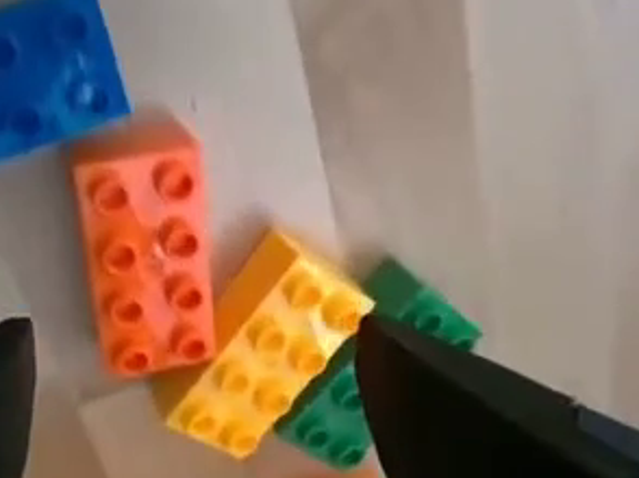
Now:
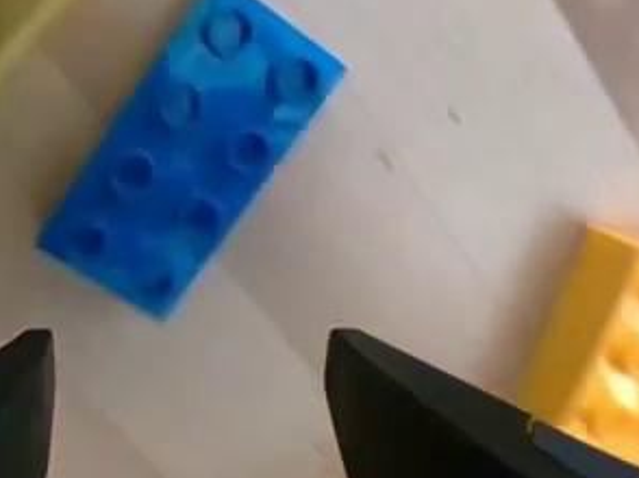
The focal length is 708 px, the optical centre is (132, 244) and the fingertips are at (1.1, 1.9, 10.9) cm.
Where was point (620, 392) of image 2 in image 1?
[248, 359]
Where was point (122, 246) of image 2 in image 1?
out of view
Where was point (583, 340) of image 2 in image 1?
[237, 313]
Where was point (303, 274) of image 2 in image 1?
[35, 213]
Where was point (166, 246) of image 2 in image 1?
out of view
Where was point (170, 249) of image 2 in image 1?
out of view
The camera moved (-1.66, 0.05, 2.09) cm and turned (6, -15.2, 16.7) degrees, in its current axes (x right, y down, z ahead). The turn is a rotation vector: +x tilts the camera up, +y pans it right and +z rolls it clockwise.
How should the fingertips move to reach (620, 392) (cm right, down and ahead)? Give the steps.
In image 1: (248, 359)
Lens distortion: small
Without the rotation = (248, 359) rotated by (-6, 15.2, -16.7) degrees = (501, 378)
Parallax in x = 501 - 620 = -119 px
Pixels from centre = 501 - 132 = 369 px
Depth = (focal length * move right - pixels from centre * move ahead) / parallax = (708 * (-1.66) - 369 * 2.09) / (-119) = (-1175.28 - 771.21) / (-119) = -1946.49 / (-119) = 16.4 cm
Right of the camera ~ 11.5 cm
Down from the camera ~ 3.5 cm
Offset = (right, down, depth) - fingertips = (11.5, 3.5, 16.4) - (1.1, 1.9, 10.9) = (10.4, 1.6, 5.5) cm
Would closing now pinch that exact spot? no
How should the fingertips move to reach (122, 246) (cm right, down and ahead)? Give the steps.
In image 1: out of view, so can't triangulate
Depth ~ 14.2 cm
Right of the camera = (x - centre x) * depth / focal length = (122 - 132) * 14.2 / 708 = -0.2 cm
Down from the camera = (y - centre y) * depth / focal length = (246 - 244) * 14.2 / 708 = 0.0 cm
Offset = (right, down, depth) - fingertips = (-0.2, 0.0, 14.2) - (1.1, 1.9, 10.9) = (-1.3, -1.9, 3.3) cm
Would closing now pinch that exact spot? no
